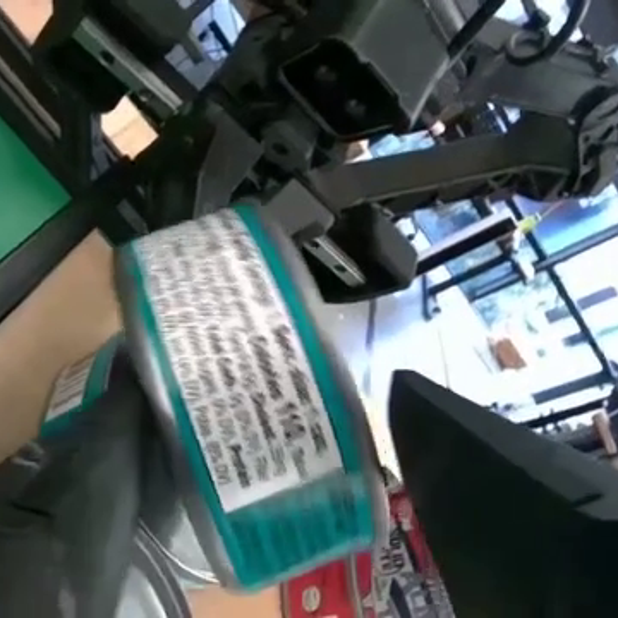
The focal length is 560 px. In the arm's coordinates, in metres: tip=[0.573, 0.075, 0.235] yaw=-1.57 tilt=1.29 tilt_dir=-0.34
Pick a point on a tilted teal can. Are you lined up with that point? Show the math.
Tilted teal can: at (234, 395)
Where the gripper would land, going straight down: left of the picture
Offset right in the picture ~ -0.017 m (measured parallel to the ground, though from here the point appears right of the landing spot)
Offset up in the picture ~ -0.008 m
Picture right, in the arm's axes = (cos(yaw), sin(yaw)) = (cos(-1.57), sin(-1.57)) = (0.001, -1.000)
Picture up, in the arm's axes = (-sin(yaw), cos(yaw)) = (1.000, 0.001)
Move = offset right * picture right + offset up * picture up = -0.017 * (0.001, -1.000) + (-0.008) * (1.000, 0.001) = (-0.008, 0.017) m
Goal = tip + move = (0.573, 0.075) + (-0.008, 0.017) = (0.565, 0.092) m
Length of the move = sqrt((-0.008)**2 + 0.017**2) = 0.019 m
Lined up (within 0.02 m)? 0.019 < 0.02, so yes
